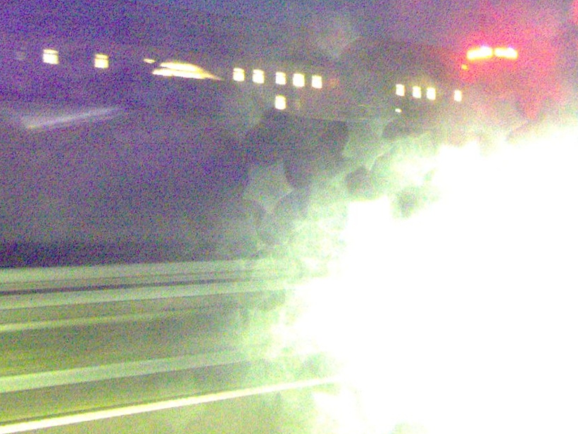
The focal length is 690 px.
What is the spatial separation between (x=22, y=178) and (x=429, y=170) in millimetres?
5130

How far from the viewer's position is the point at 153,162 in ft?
22.8

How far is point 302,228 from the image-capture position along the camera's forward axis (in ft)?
26.3

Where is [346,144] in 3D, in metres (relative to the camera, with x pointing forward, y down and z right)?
(8.31, -0.84, 0.68)

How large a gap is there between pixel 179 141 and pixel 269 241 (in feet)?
4.96

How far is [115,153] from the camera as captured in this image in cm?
670

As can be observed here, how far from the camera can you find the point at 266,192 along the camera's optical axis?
7.68 m

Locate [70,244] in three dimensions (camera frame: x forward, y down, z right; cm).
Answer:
(655, 25, -209)

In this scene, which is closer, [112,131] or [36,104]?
[36,104]

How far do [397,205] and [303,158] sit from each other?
154cm

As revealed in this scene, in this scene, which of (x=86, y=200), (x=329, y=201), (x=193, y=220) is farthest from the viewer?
(x=329, y=201)

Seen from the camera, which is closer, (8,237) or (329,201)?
(8,237)

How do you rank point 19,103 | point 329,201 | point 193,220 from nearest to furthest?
point 19,103 < point 193,220 < point 329,201

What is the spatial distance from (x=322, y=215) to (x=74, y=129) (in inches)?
121

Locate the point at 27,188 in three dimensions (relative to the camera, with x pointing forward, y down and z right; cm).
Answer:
(629, -25, -242)

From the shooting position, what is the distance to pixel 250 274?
6520 millimetres

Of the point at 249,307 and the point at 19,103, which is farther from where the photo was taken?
the point at 249,307

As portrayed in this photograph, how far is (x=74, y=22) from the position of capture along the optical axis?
20.7 feet

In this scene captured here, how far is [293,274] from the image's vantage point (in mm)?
6720

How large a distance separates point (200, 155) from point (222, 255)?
1.42 meters

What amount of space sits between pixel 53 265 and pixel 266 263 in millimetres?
1998

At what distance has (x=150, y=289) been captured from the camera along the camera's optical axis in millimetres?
6104

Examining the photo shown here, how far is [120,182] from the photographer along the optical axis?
6.78 meters
